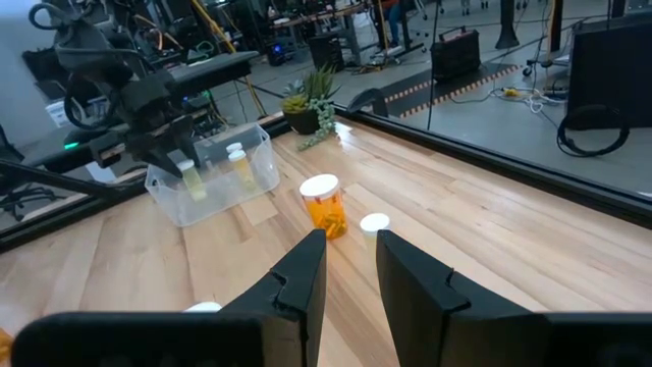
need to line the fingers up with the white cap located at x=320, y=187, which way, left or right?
Left
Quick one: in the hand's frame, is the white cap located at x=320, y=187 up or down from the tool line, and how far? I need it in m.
Down 0.078 metres
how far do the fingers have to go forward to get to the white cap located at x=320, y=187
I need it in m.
0.256 metres
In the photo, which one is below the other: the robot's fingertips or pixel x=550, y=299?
Pixel x=550, y=299
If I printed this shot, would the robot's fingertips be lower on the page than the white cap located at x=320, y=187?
Yes
